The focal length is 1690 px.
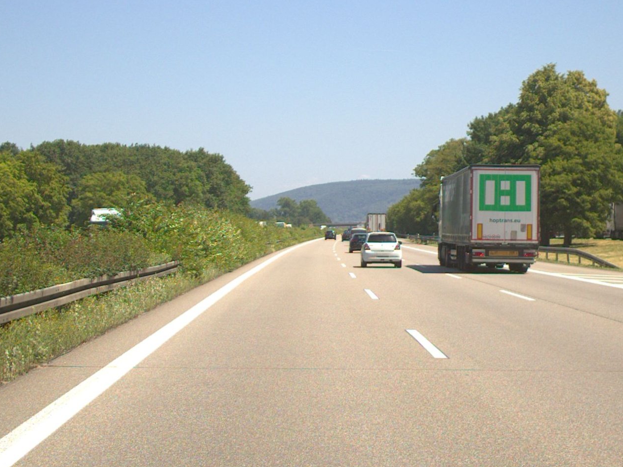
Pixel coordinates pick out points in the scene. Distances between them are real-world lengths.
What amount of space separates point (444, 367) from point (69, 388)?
4.83 m

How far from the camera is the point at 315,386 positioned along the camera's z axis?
1647 centimetres

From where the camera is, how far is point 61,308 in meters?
22.0

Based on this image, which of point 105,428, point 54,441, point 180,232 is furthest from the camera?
point 180,232

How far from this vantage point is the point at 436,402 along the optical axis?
1496 cm

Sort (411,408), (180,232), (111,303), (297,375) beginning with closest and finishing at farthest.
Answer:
(411,408), (297,375), (111,303), (180,232)

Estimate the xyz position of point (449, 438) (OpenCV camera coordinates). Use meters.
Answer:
(1.01, 1.50, 12.43)

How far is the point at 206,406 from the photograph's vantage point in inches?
569

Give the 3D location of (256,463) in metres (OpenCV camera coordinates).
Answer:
(-0.36, 1.48, 11.00)

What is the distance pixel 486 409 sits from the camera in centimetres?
1432

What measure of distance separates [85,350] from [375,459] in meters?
9.98

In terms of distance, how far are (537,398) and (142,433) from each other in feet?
14.7

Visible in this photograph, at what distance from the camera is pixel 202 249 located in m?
47.6

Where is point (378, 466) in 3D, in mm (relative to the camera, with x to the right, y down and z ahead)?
(428, 1494, 10880)

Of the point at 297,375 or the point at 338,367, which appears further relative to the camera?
the point at 338,367

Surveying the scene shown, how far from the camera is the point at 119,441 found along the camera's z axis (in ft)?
39.6

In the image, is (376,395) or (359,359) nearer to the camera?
(376,395)

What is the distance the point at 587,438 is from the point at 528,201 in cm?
4884

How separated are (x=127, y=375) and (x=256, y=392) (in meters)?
2.19

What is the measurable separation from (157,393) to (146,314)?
13296 millimetres

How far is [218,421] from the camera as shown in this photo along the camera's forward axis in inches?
526

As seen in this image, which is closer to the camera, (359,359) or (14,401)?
(14,401)

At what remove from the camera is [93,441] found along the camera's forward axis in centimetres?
1205
